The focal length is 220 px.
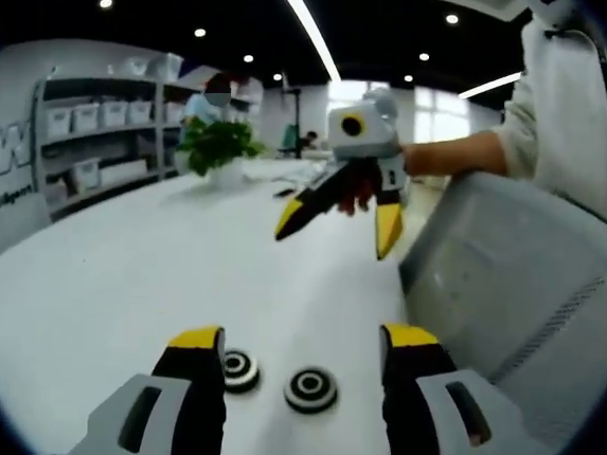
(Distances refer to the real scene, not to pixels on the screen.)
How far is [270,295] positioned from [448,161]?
1.077ft

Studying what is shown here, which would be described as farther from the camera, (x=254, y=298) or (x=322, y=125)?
(x=322, y=125)

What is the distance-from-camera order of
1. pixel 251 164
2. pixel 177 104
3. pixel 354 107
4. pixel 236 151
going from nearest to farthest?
1. pixel 354 107
2. pixel 236 151
3. pixel 251 164
4. pixel 177 104

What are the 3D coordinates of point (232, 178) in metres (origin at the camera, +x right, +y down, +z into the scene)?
(-0.284, -0.197, 0.857)

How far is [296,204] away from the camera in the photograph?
24.5 cm

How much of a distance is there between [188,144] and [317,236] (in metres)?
0.631

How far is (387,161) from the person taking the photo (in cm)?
23.1

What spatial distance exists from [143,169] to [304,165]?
2.042 meters

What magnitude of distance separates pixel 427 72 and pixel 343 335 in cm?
520.6

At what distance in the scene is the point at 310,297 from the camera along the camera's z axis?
0.930ft

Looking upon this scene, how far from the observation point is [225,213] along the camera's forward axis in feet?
1.948

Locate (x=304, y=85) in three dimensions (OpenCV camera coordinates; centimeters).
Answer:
(4.6, -359.8, 489.5)

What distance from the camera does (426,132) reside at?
4455 millimetres

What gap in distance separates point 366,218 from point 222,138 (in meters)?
0.588

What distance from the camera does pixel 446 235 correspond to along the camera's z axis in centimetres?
29.6

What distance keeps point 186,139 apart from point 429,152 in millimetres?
832

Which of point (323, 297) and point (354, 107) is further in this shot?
point (323, 297)

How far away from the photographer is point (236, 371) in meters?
0.154

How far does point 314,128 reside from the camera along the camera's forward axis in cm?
509.4

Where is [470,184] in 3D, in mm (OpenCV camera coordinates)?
(249, -62, 263)

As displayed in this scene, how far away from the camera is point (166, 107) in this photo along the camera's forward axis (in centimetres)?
204.2

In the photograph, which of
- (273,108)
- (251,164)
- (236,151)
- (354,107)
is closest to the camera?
(354,107)
